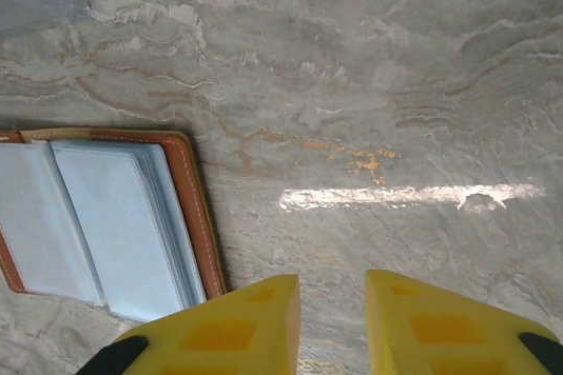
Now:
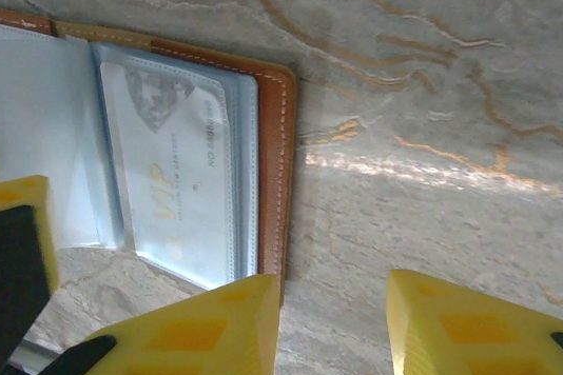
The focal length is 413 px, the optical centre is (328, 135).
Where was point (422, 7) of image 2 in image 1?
[162, 69]
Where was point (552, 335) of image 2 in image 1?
on the gripper
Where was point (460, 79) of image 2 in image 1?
[200, 110]
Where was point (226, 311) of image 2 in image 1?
on the gripper
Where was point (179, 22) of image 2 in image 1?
[43, 109]
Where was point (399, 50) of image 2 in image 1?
[162, 99]
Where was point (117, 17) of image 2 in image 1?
[8, 114]
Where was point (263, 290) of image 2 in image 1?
on the gripper
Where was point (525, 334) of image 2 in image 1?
on the gripper
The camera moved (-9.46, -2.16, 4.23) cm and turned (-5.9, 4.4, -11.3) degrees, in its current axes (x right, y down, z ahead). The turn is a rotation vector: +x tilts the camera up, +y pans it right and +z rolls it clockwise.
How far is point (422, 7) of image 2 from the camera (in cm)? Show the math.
Match in image 1: (162, 69)
Lens distortion: small
With the camera's turn undone = (162, 69) rotated by (5.9, -4.4, 11.3) degrees = (141, -15)
Disparity in x = 141 - 422 = -281 px
Pixels from centre = 141 - 328 = -187 px
Depth = (focal length * move right - pixels from centre * move ahead) / disparity = (413 * (-9.46) - (-187) * 4.23) / (-281) = (-3906.98 - (-791.01)) / (-281) = -3115.97 / (-281) = 11.1 cm
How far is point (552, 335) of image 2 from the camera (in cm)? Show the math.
Match in image 1: it moves with the camera, so can't triangulate
Estimated depth ~ 6.2 cm
